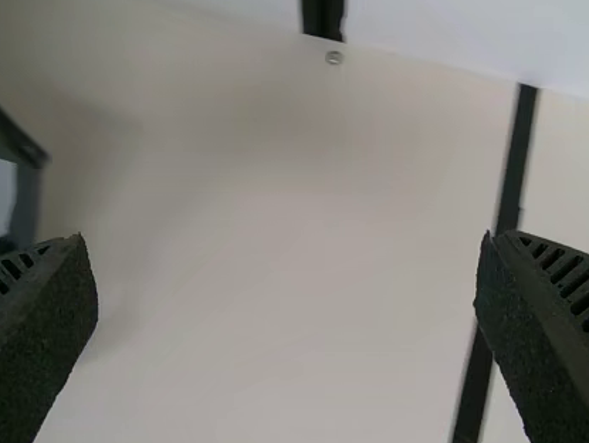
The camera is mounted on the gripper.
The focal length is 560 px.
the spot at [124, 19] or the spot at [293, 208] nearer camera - The spot at [293, 208]
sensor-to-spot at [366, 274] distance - 41.2 cm
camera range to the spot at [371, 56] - 48.2 cm
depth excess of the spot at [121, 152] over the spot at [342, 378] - 7.4 cm
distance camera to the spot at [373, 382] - 38.5 cm
